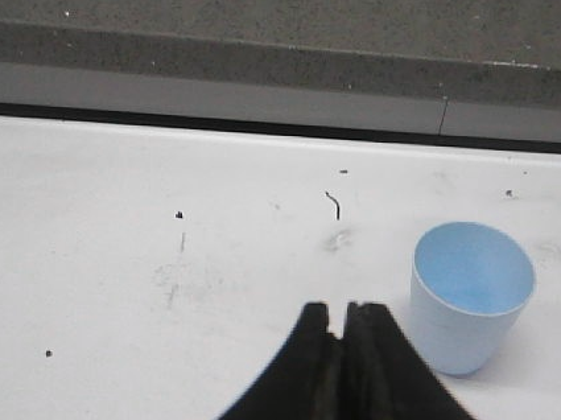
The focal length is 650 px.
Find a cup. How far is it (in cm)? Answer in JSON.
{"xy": [473, 283], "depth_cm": 45.2}
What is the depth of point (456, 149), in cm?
61.0
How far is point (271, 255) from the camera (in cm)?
49.6
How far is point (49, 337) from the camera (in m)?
0.426
